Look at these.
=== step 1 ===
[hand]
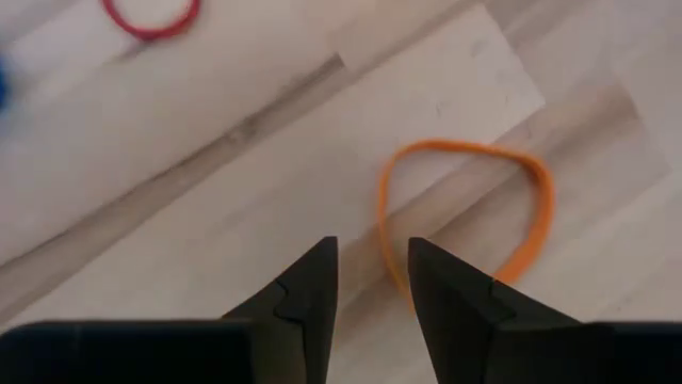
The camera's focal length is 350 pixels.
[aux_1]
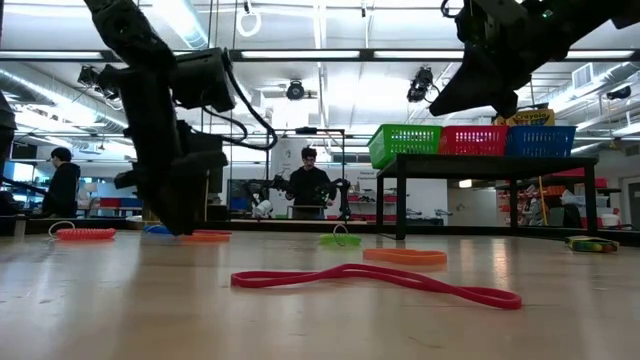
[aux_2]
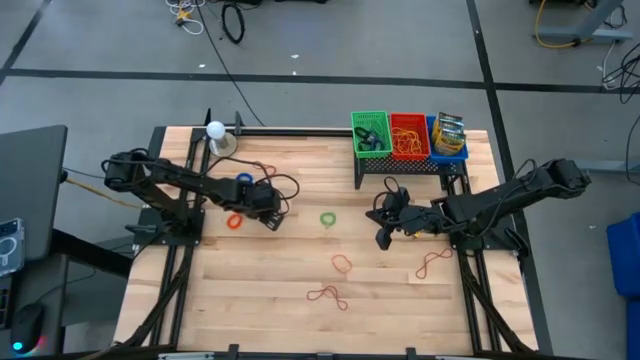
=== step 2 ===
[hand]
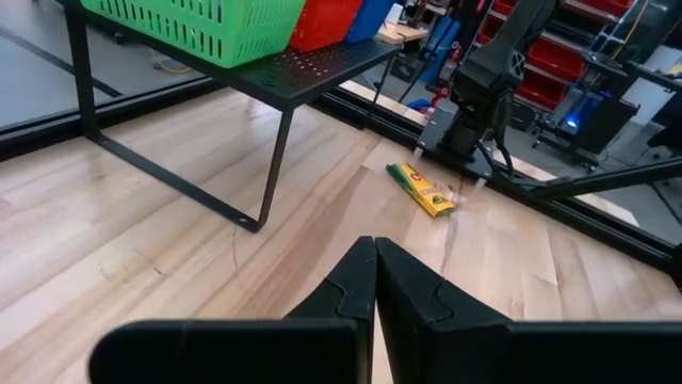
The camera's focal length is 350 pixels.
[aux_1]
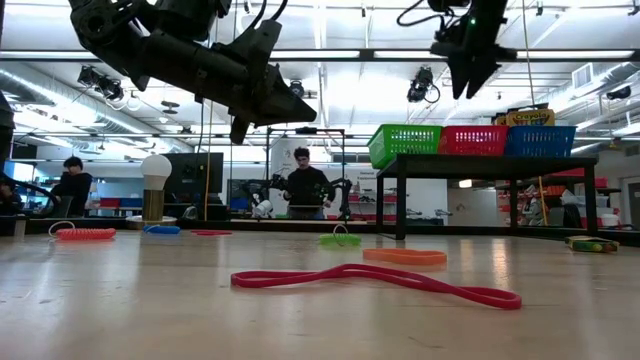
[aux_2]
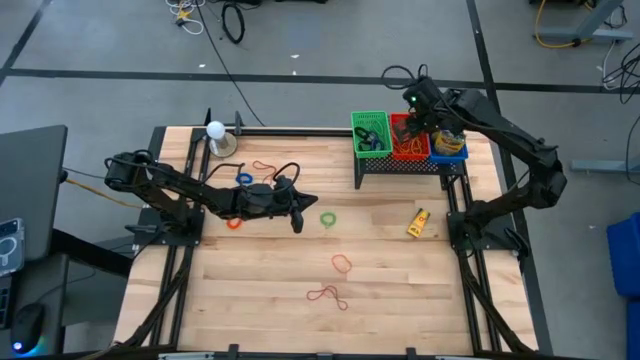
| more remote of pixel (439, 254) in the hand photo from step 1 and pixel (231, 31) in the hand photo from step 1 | pixel (231, 31) in the hand photo from step 1 |
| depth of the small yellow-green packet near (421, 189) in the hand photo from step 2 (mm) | 448 |
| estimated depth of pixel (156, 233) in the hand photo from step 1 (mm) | 112 |
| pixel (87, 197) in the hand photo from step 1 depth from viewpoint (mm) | 111 |
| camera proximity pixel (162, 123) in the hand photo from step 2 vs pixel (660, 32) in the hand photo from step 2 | pixel (162, 123) in the hand photo from step 2 |
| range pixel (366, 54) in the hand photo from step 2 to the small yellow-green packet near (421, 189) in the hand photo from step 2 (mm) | 179 |
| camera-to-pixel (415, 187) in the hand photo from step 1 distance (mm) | 116 |
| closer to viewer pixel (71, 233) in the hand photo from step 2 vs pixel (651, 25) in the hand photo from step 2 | pixel (71, 233) in the hand photo from step 2 |
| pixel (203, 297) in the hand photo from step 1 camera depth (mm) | 114 |
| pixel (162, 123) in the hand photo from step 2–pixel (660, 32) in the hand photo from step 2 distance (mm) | 4155 |
